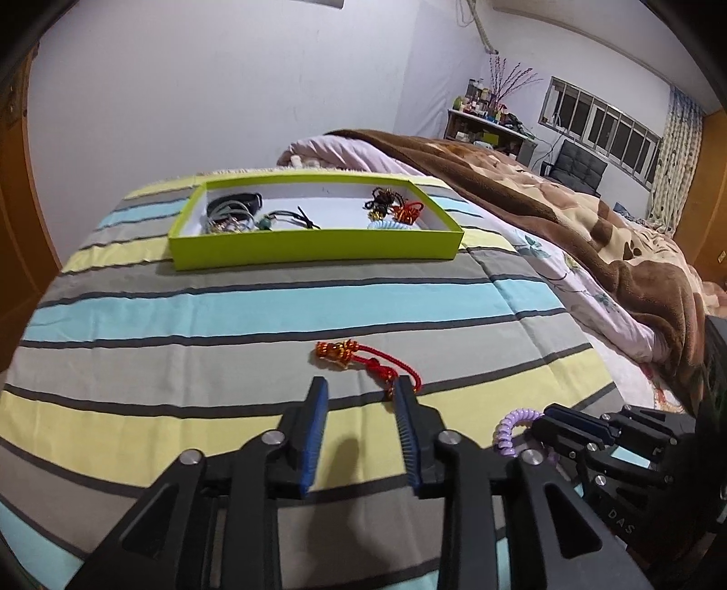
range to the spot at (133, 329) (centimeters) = 15.8
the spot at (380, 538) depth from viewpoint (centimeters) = 10.0
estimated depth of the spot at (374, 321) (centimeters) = 20.3
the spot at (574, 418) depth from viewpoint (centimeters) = 13.5
